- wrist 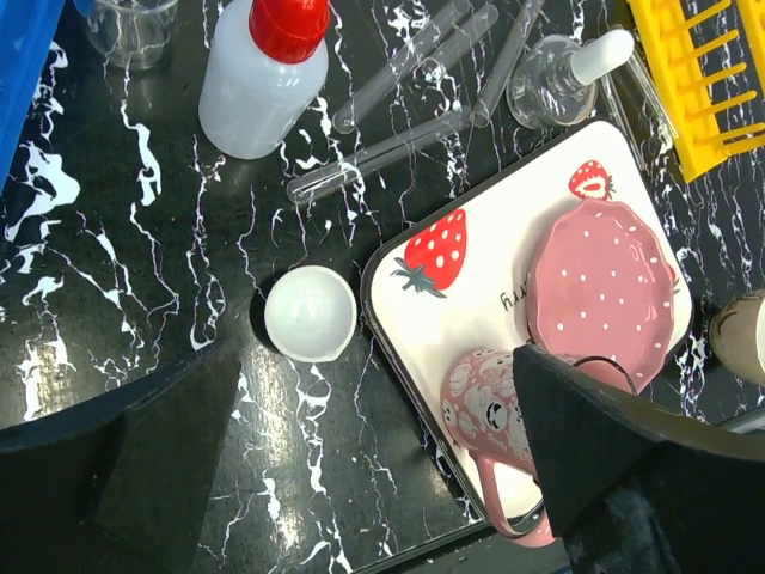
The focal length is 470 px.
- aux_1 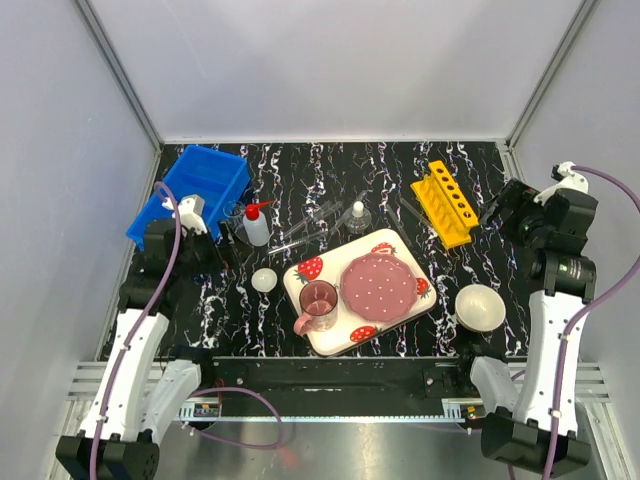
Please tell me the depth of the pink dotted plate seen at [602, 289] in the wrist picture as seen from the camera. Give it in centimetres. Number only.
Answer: 46.1
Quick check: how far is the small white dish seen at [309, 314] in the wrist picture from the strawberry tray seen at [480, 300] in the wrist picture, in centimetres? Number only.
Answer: 15.3
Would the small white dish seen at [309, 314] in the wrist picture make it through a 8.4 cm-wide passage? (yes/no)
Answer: Yes.
